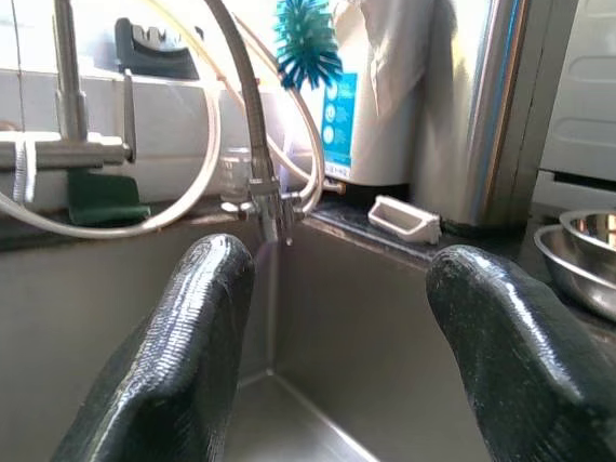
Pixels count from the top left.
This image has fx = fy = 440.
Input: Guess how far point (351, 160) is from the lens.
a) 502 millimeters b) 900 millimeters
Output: a
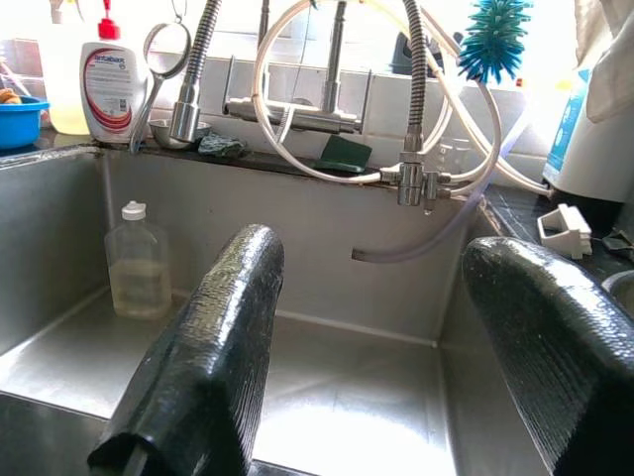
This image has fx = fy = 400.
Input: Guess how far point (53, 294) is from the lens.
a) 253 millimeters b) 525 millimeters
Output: b
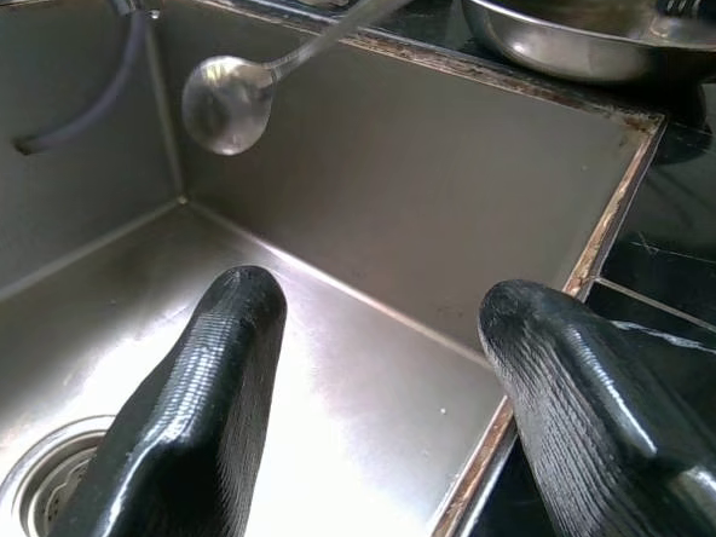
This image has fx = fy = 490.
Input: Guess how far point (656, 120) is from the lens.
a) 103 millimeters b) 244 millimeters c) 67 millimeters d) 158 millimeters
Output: b
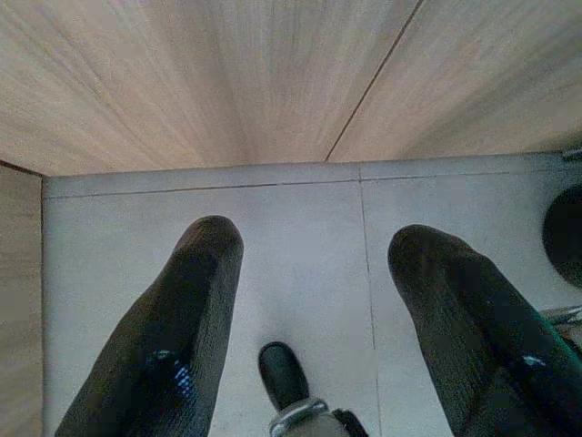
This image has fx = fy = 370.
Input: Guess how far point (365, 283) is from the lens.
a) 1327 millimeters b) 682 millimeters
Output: b
